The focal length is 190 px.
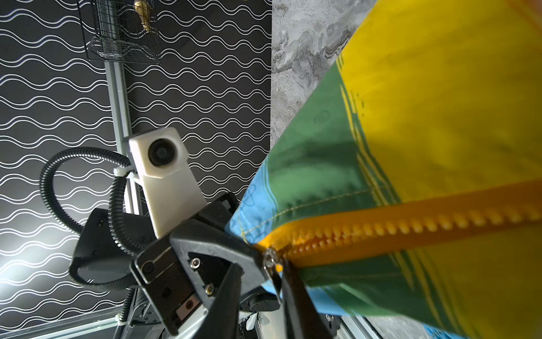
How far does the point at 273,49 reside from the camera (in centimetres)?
49.1

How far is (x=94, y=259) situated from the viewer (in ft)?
0.574

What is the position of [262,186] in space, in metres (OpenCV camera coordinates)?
(0.001, 0.011, 0.101)

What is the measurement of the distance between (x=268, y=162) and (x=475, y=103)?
0.078 meters

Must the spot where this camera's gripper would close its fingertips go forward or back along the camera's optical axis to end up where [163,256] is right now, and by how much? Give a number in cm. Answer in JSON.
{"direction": "forward", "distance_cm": 4.3}

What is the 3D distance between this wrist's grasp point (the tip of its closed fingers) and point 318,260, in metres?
0.031

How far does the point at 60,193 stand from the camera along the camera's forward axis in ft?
1.554

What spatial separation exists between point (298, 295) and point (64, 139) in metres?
0.632

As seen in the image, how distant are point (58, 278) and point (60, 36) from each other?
0.572 metres

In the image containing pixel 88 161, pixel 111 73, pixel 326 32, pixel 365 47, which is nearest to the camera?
pixel 365 47

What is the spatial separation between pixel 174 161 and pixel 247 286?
0.338ft

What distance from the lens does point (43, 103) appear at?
0.434m

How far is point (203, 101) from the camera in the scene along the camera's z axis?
1.784 feet

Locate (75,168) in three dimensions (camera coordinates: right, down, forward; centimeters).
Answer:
(-46.6, 0.9, 47.5)

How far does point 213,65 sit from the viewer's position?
1.751 ft

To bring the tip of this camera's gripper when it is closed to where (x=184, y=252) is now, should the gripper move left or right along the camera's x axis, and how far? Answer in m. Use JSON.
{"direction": "left", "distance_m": 0.054}

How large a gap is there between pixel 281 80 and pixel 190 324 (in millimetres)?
451

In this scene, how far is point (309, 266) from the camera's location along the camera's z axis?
83 mm

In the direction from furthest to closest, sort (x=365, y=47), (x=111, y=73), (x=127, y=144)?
(x=111, y=73)
(x=127, y=144)
(x=365, y=47)

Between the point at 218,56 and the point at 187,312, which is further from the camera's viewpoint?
the point at 218,56

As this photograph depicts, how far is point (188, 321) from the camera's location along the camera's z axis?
14.5 cm

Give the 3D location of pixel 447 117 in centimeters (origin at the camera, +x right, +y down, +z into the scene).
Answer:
(6.0, -1.4, 6.1)

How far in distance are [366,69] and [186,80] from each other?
0.533 meters

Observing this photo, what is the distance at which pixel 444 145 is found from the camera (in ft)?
0.201

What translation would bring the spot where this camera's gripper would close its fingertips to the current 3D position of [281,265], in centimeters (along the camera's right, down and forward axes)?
(1.0, -0.8, -0.8)

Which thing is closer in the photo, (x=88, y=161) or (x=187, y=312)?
(x=187, y=312)
